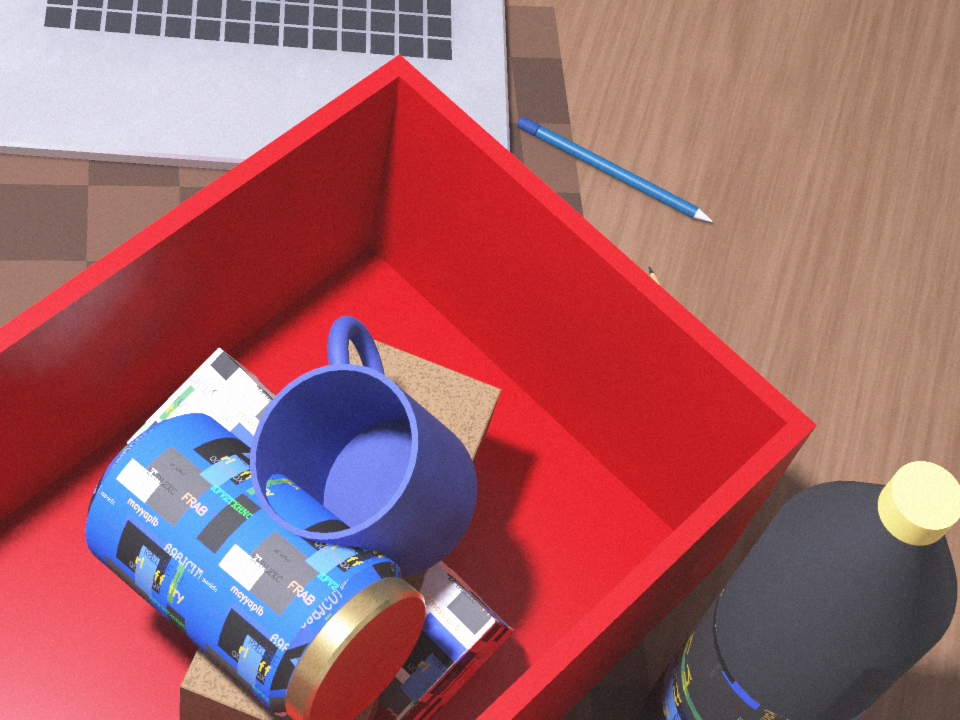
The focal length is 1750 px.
Input: Tell me the distance from the viewpoint to the pen at (x=611, y=169). Use inches. Round it.
Output: 45 inches
Input: Estimate the camera's range to the mug at (x=367, y=457). Use inches. Round it.
Output: 35 inches
Input: What distance is there between the bottle at (x=823, y=606) and the pen at (x=611, y=169), in inches? Round it.
Output: 18 inches
Input: What's the straight distance from the surface at (x=621, y=243) over to the mug at (x=367, y=457), in inches? Round it.
Output: 12 inches
Input: which one is more distant the surface at (x=621, y=243) or the bottle at (x=823, y=606)
Output: the surface at (x=621, y=243)
Input: farther from camera: the surface at (x=62, y=85) or the jar at (x=252, y=572)?
Output: the surface at (x=62, y=85)
